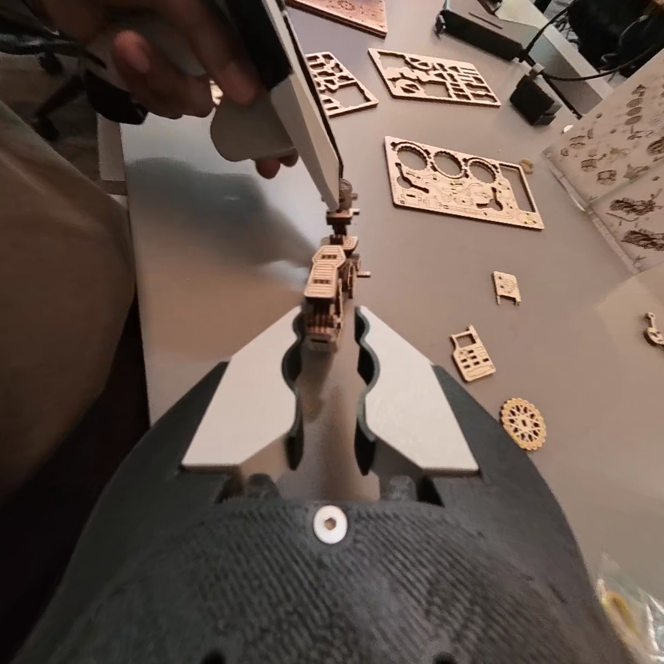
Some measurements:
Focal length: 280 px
**Tell me if the point at (589, 57) is nearer to the camera than 300 centimeters.**
Yes.

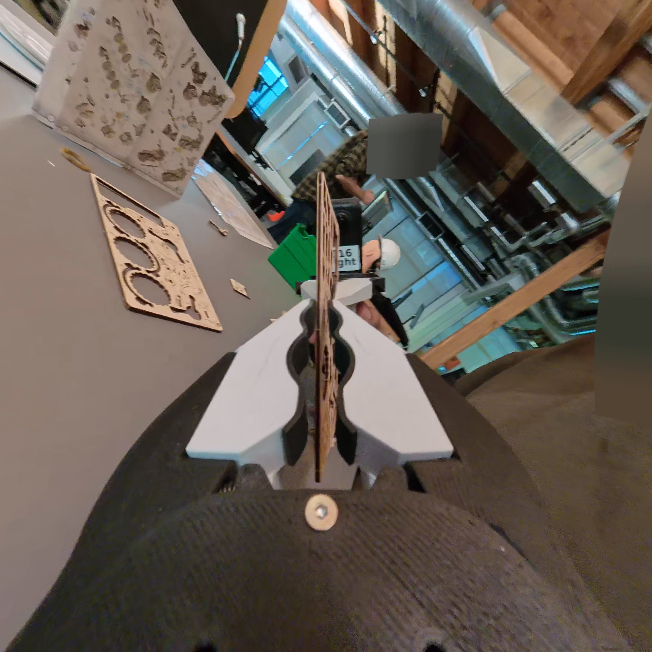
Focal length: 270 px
**Tell me if the point at (319, 48) is nearer to the camera than 370 centimeters.**
No.

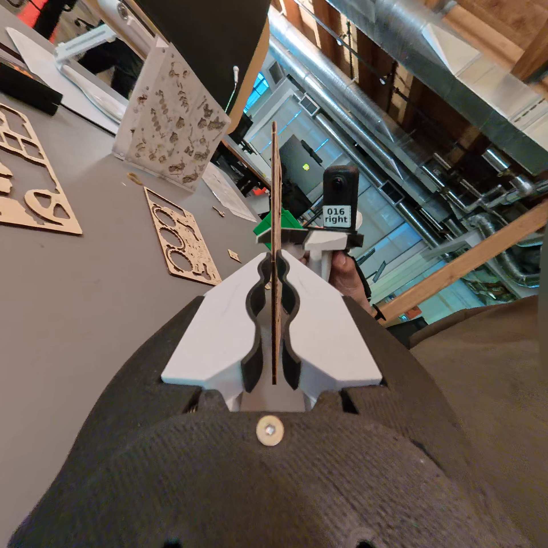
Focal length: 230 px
**Tell me if the point at (128, 340) is nearer to the camera than 40 centimeters.**
Yes.

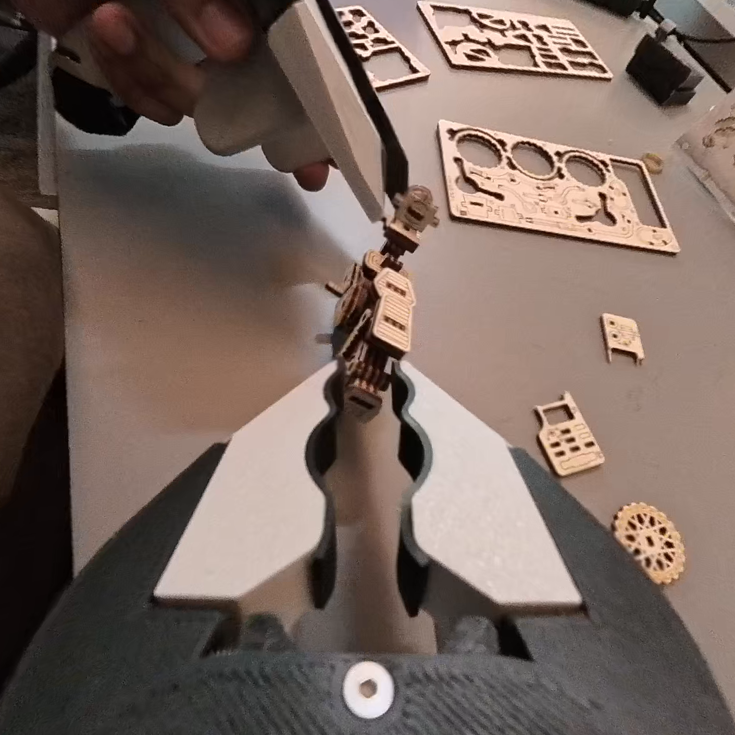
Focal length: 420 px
**Tell me if the point at (654, 462) is nearer to the camera than 35 centimeters.**
Yes.

